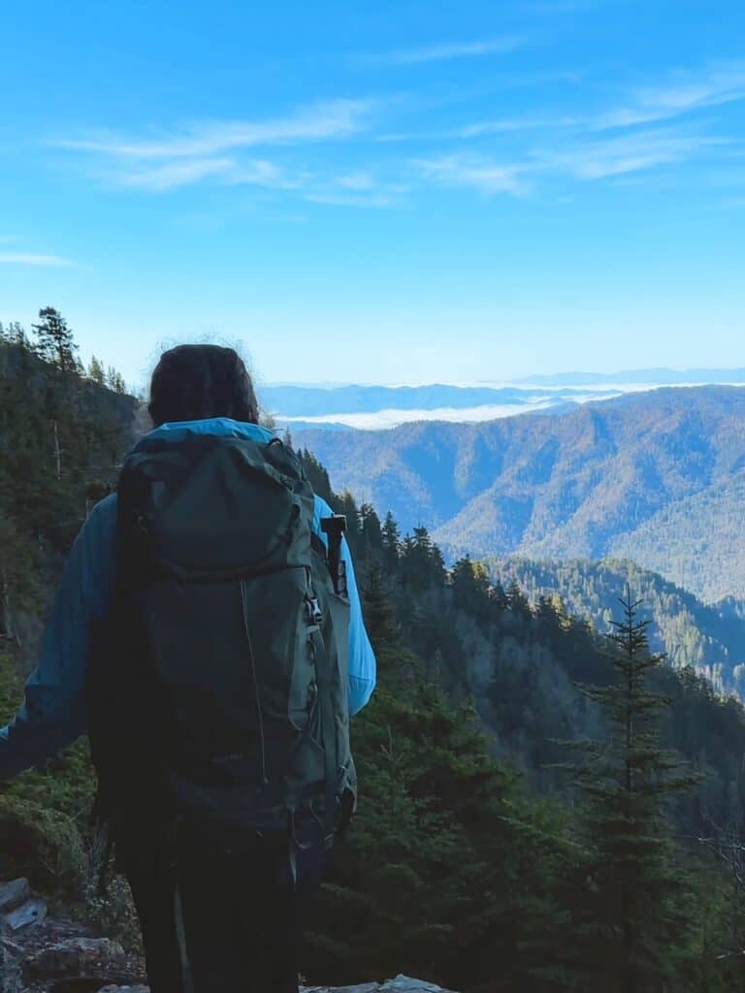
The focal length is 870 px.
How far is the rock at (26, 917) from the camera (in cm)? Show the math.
Edges: (4, 928), (45, 904)
True size ≈ 26.8 cm
Size in pixels = √((45 - 4)² + (928 - 904)²) = 48 px
Depth = focal length × true size / size in pixels = 870 × 26.8 / 48 = 485.8 cm
